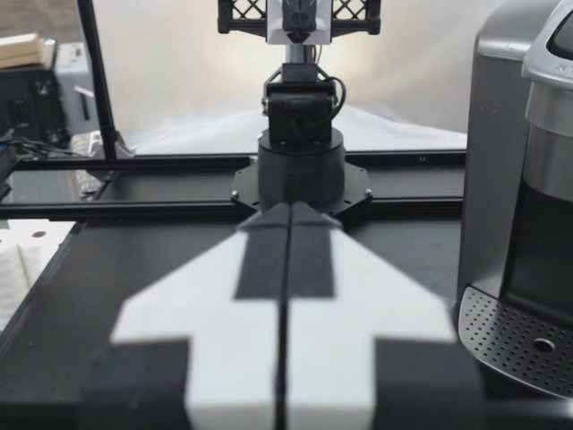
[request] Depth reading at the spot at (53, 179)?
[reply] 933 millimetres.
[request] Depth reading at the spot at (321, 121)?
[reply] 765 millimetres.
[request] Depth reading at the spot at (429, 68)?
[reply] 1093 millimetres.
